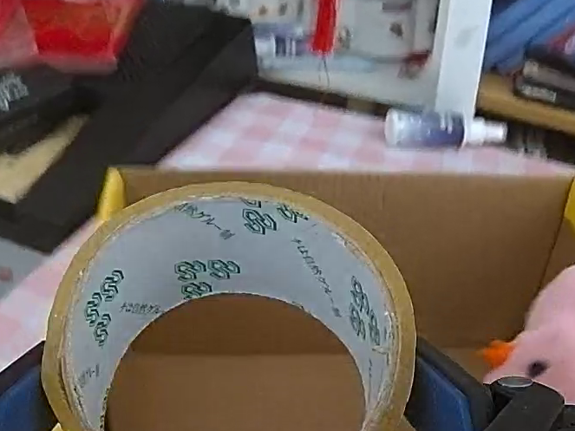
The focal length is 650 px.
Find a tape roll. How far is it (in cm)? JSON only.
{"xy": [178, 246], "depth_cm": 16.0}
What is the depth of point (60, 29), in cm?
63.7
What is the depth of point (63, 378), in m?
0.12
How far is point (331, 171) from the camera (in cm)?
29.7
